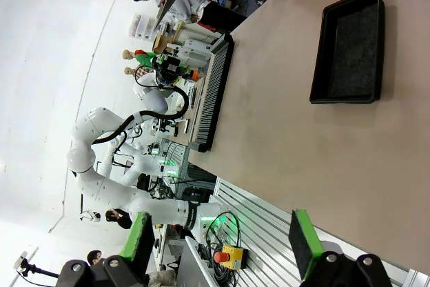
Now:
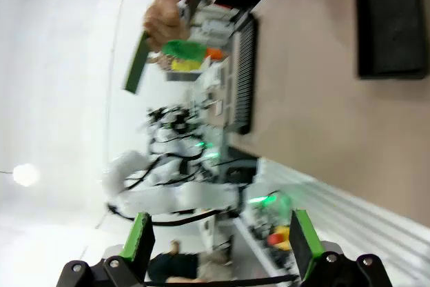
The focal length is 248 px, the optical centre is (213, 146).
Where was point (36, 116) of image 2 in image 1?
[8, 106]
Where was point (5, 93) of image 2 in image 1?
out of view
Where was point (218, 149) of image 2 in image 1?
[178, 167]
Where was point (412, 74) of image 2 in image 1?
[362, 98]
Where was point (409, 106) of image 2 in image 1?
[358, 129]
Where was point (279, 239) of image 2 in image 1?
[225, 258]
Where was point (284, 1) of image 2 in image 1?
[260, 27]
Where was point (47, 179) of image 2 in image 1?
[8, 173]
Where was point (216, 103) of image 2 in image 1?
[183, 121]
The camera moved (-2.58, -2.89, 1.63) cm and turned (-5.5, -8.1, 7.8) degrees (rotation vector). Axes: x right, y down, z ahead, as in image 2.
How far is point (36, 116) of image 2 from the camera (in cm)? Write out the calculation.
Match in image 1: (8, 106)
Lens distortion: too large to triangulate
Depth by eye ~ 450.8 cm
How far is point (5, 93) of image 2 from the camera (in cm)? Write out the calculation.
Match in image 1: out of view, so can't triangulate
Depth by eye ~ 415.5 cm
